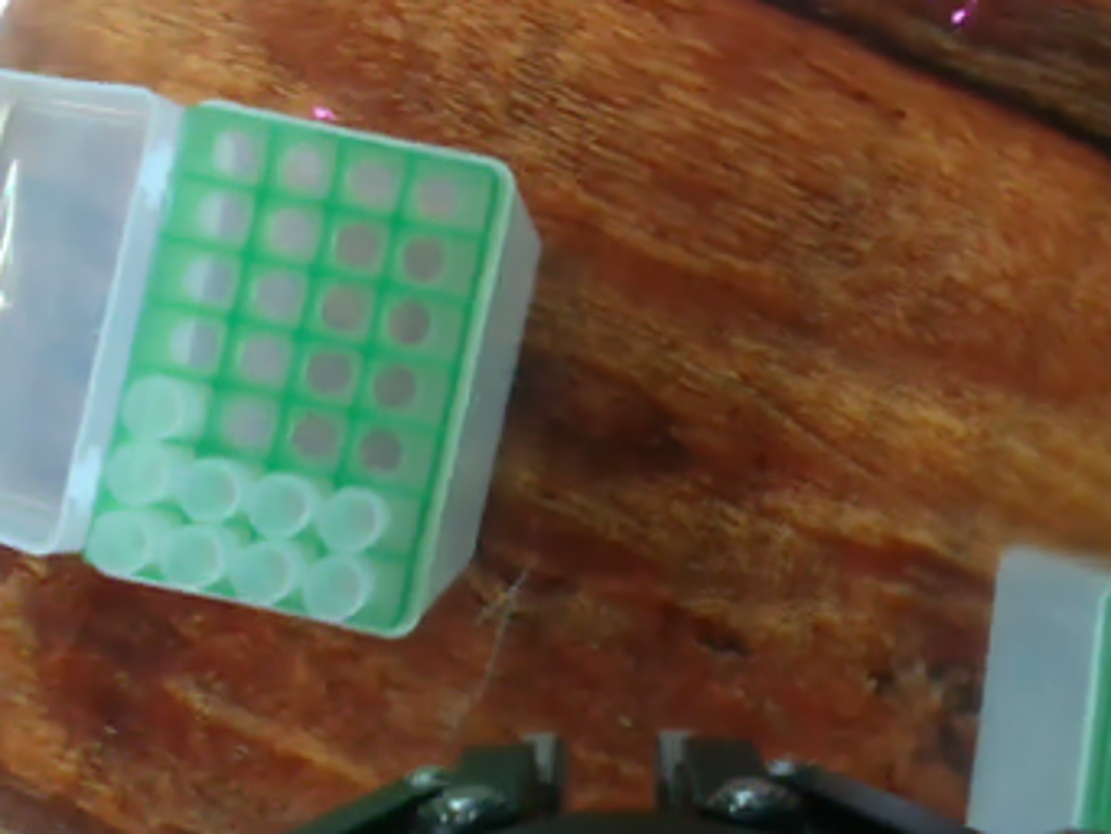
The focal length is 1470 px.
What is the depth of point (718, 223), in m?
0.513
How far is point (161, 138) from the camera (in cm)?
39.0
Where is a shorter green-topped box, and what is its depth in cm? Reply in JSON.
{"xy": [193, 298], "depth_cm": 37.5}
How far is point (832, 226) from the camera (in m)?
0.513
